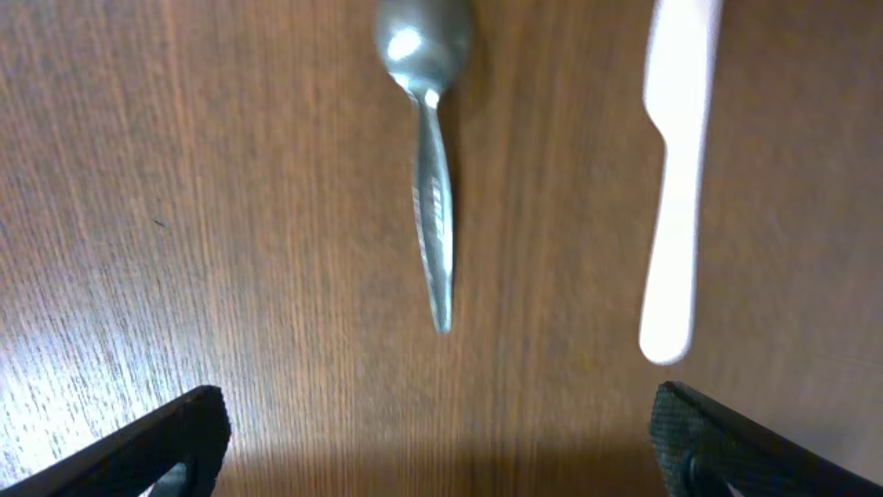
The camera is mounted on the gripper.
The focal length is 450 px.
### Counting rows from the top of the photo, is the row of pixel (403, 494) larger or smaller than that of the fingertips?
larger

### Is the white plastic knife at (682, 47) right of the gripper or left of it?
right

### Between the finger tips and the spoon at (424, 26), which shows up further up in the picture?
the spoon at (424, 26)

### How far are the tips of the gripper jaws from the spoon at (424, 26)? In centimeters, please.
approximately 10.3 centimeters

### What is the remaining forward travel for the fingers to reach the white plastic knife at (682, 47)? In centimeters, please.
approximately 10.3 centimeters

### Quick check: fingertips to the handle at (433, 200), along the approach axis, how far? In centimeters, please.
approximately 8.2 centimeters

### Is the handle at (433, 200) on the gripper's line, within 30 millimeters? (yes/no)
yes

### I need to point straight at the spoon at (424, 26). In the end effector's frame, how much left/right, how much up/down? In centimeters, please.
left 0.5 centimeters, up 7.3 centimeters

